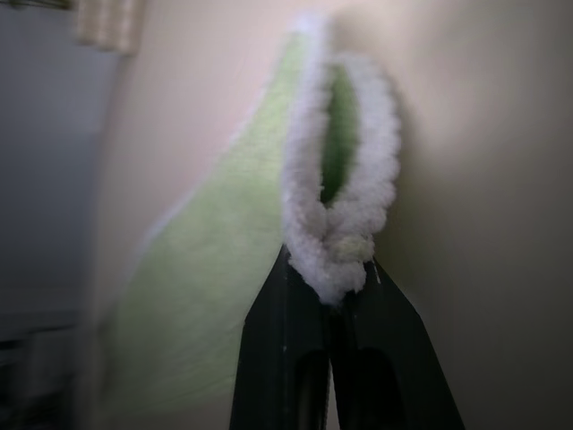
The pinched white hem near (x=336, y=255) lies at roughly 6.7 centimetres from the camera.
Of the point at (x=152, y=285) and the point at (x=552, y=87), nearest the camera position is the point at (x=552, y=87).
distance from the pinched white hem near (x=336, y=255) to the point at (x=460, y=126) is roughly 4.3 centimetres
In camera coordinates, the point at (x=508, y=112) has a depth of 7.4 centimetres.
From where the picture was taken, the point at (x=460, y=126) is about 8.0 centimetres away.
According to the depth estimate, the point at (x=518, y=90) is 7.3 centimetres from the camera.
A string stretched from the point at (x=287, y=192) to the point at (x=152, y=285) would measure 20.0 centimetres.
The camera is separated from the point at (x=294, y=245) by 6.8 centimetres.
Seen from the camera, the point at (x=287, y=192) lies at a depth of 7.5 centimetres.
